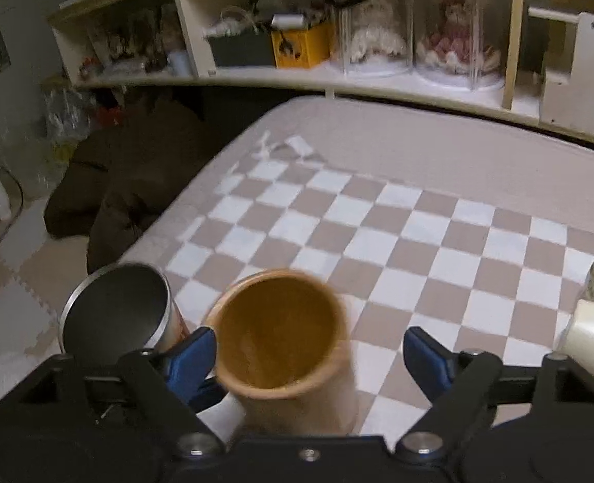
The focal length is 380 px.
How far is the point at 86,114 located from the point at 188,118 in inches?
20.03

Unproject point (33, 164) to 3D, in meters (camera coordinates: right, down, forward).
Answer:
(-0.932, -0.267, 1.108)

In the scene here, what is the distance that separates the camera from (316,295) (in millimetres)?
190

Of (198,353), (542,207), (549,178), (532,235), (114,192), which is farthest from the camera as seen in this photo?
(114,192)

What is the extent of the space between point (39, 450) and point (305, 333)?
0.555ft

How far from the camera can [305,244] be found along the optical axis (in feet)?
1.22

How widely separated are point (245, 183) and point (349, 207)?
0.13 m

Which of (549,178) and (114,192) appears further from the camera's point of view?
(114,192)

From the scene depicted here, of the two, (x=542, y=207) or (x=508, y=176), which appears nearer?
(x=542, y=207)

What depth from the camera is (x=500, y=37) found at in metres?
0.54

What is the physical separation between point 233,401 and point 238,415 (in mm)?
12

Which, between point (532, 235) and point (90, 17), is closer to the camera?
point (532, 235)

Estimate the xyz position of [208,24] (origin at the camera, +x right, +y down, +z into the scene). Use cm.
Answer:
(-22.2, -53.1, 82.3)

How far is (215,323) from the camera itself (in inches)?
7.15

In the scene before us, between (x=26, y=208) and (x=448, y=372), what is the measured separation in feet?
4.58

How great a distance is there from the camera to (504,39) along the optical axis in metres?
0.55

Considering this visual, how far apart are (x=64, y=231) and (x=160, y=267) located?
73.0cm

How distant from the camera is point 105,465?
0.154 ft

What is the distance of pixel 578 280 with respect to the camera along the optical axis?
0.28m

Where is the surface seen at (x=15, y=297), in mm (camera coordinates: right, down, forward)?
(-733, 145, 795)

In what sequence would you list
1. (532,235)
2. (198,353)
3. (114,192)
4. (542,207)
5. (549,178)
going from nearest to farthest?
(198,353)
(532,235)
(542,207)
(549,178)
(114,192)

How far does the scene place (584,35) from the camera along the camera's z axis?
0.39 meters

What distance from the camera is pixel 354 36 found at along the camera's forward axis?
0.69m
